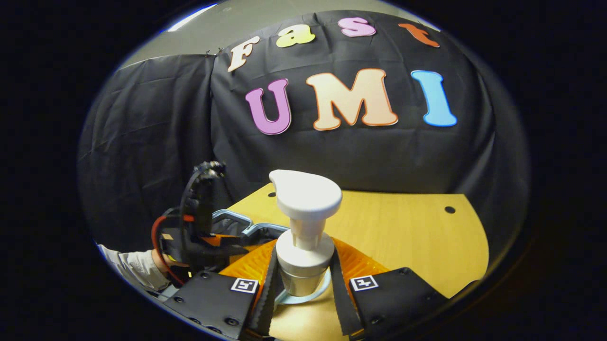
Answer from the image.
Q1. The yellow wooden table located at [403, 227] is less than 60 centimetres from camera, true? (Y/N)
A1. Y

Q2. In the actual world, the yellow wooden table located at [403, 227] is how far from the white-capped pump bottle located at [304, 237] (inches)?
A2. 19.8 inches

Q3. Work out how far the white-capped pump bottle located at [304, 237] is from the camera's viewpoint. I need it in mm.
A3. 89 millimetres

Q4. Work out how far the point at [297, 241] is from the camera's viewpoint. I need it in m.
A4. 0.096 metres

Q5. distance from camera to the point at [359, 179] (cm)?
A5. 69.4 centimetres

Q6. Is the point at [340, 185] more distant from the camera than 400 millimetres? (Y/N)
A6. Y

